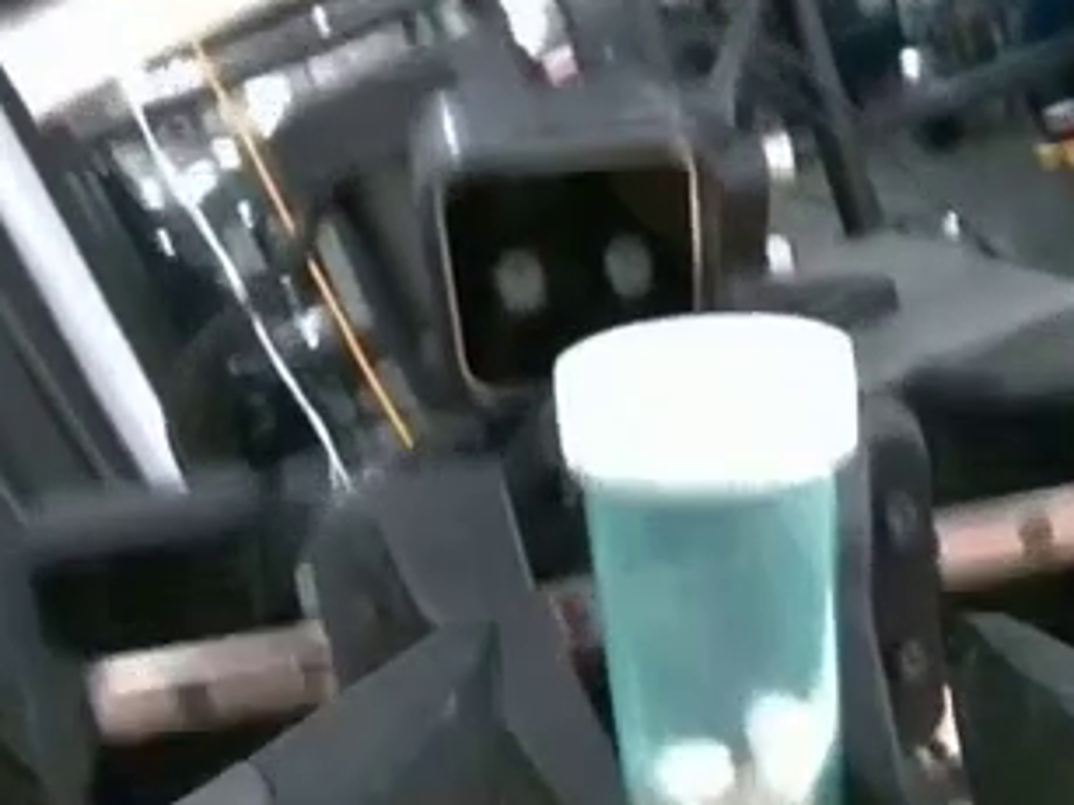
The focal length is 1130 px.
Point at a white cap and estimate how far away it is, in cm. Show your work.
Location: (708, 400)
Endpoints: (557, 404), (855, 404)
Size in the image = 855 − 557 = 298 px
Actual size ≈ 2.7 cm
Distance from the camera = focal length × actual size / size in the image = 1130 × 2.7 / 298 = 10.2 cm
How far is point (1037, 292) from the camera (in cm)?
91.6
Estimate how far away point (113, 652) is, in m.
0.177
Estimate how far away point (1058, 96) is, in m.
3.443
